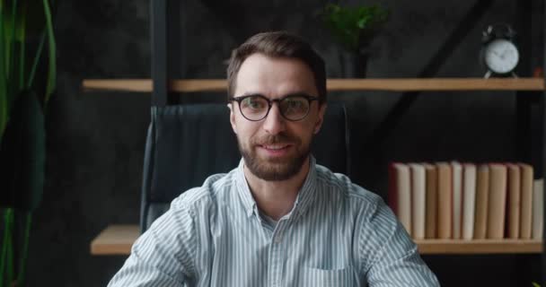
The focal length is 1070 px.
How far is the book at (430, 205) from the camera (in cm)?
265.8
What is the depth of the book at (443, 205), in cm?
265.3
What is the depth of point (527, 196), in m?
2.648
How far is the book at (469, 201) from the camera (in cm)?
264.6
